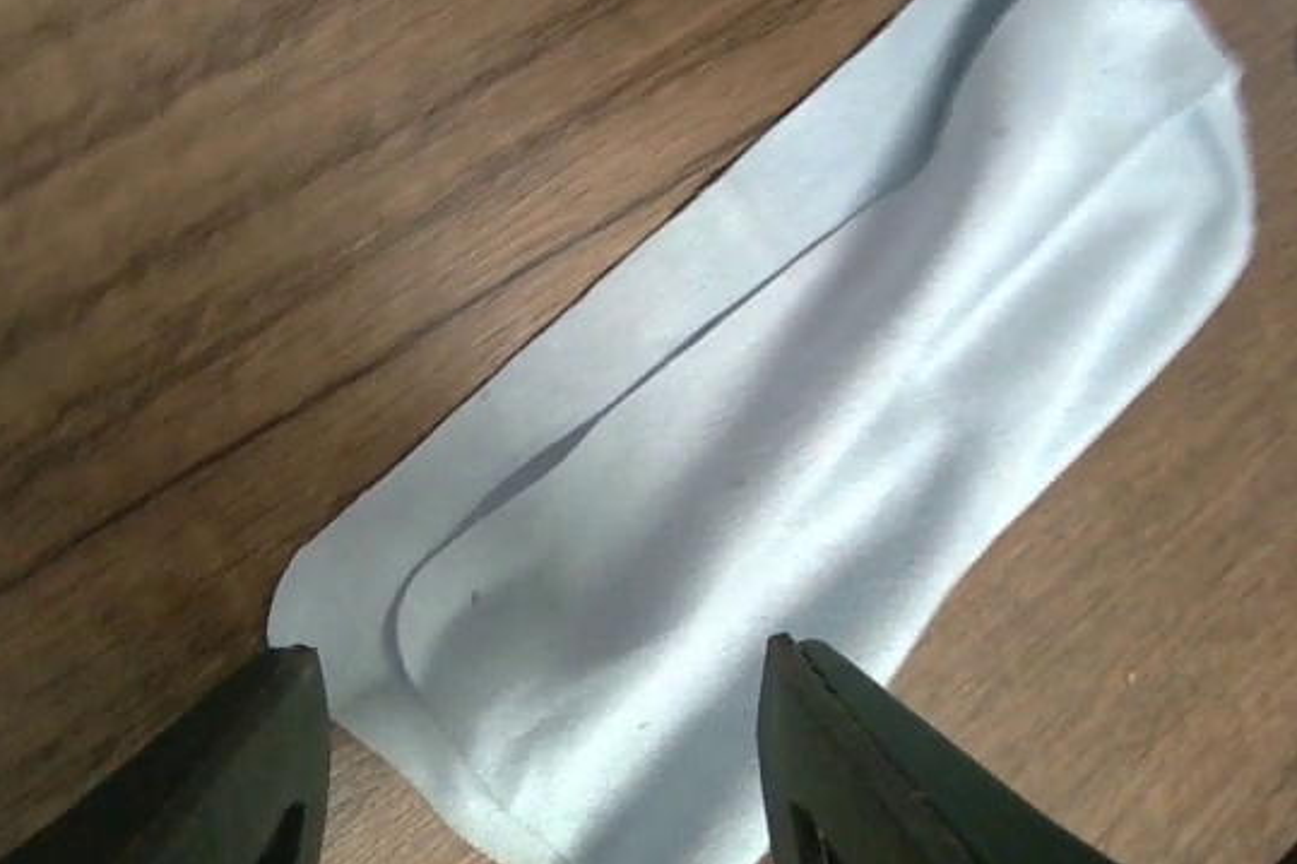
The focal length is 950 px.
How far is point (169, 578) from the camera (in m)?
0.096
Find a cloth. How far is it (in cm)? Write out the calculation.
Pixel: (804, 405)
Edges: (438, 809), (1190, 4)
Apparent size = √((1190 - 438)² + (809 - 4)²) = 1102 px
Actual size ≈ 14.5 cm
Depth = focal length · actual size / apparent size = 950 · 14.5 / 1102 = 12.5 cm
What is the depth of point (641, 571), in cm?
11.6
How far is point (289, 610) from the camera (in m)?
0.101
